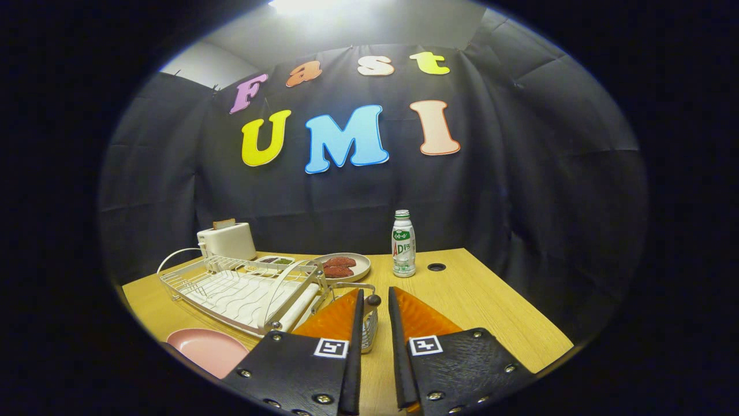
- measured distance the toaster located at (227,240) to the wooden table located at (480,300): 742 mm
- the surface at (254,196) z-depth: 732 mm
- closest to lens, the wooden table located at (480,300) or the bottle located at (403,244): The wooden table
- distance from camera to the dish rack located at (245,292): 350 mm
- more distant: the toaster located at (227,240) or the surface at (352,164): The surface at (352,164)
- the surface at (471,262) depth (from camera): 516 mm
- the surface at (255,107) depth: 701 mm
